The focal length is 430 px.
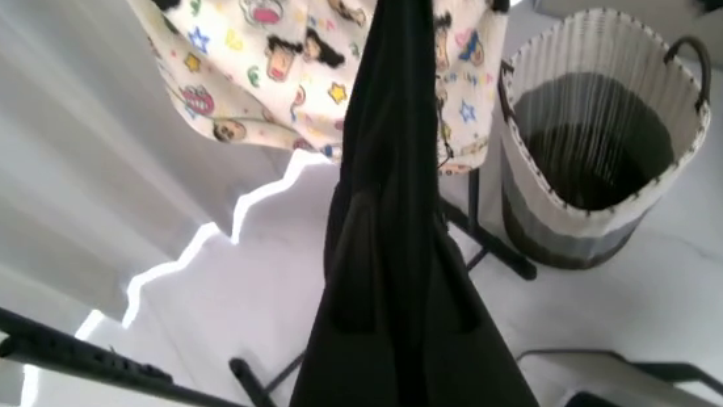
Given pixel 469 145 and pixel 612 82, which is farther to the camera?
pixel 612 82

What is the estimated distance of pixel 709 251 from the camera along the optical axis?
1042mm

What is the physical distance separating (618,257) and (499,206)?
312mm

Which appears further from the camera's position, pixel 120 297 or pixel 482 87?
pixel 120 297

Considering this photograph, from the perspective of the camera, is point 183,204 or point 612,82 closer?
point 612,82

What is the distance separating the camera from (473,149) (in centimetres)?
59.5

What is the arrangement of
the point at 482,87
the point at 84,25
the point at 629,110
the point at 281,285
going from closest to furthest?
the point at 482,87 → the point at 84,25 → the point at 629,110 → the point at 281,285

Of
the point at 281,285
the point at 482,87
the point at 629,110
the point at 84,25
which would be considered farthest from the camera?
the point at 281,285

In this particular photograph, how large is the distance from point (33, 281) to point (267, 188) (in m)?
0.663

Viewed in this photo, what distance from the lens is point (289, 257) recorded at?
4.059 feet

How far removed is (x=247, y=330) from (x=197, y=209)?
15.44 inches

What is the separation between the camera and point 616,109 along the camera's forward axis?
1.025 m

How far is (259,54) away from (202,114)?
13.6cm

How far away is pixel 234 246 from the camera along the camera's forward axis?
1.286 meters

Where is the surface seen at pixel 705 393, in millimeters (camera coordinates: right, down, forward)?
(577, 319, 715)

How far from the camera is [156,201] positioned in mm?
1136

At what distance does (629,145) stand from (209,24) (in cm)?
98.3

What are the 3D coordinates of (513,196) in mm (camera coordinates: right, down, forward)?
(342, -15, 966)

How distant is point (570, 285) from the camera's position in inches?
41.21

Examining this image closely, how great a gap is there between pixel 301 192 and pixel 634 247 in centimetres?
92.6

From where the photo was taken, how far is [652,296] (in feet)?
3.317

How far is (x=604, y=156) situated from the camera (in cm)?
111.6

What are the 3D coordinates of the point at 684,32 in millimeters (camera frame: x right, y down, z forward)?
(993, -528, 1332)
